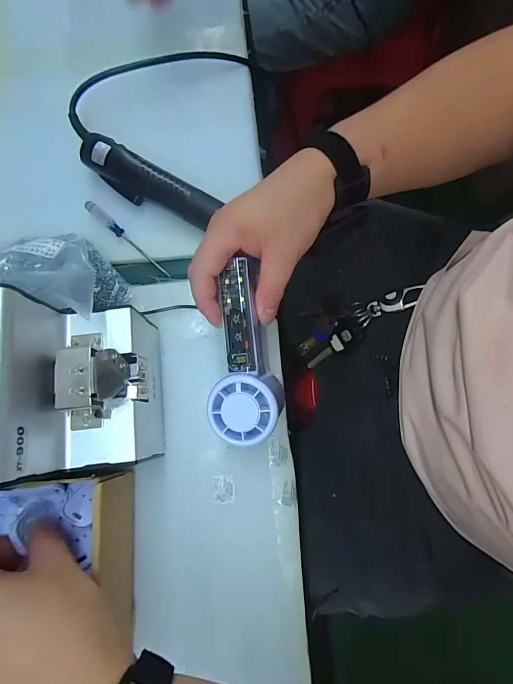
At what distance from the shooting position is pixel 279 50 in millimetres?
673

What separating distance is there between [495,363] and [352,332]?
7.43 inches

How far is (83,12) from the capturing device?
0.471 meters

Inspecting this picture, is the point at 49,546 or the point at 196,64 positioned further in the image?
the point at 196,64

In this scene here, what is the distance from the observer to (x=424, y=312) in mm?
333

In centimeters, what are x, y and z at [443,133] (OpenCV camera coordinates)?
(16.1, -17.8, 30.8)

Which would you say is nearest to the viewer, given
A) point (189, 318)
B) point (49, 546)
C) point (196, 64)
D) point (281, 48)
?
point (49, 546)

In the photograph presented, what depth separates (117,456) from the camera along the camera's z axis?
0.268 meters

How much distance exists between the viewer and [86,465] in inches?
10.51

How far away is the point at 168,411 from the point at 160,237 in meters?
0.187

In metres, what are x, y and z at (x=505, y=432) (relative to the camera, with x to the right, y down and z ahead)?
(0.163, 0.060, 0.236)

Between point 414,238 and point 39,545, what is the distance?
1.630 ft

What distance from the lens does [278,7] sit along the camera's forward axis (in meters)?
0.616

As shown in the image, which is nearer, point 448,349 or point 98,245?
point 448,349

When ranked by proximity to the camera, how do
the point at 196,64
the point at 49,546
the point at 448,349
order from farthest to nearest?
the point at 196,64
the point at 448,349
the point at 49,546

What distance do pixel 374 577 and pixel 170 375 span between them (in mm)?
304

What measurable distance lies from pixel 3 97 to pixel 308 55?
54.2 cm

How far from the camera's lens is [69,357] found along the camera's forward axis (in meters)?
0.263

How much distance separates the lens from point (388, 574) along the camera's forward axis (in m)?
0.379

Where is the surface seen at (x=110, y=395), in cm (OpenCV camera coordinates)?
(-10.9, 4.0, 26.9)

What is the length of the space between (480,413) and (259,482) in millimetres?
191

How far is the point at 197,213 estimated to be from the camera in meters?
0.362

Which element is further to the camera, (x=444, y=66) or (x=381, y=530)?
(x=381, y=530)
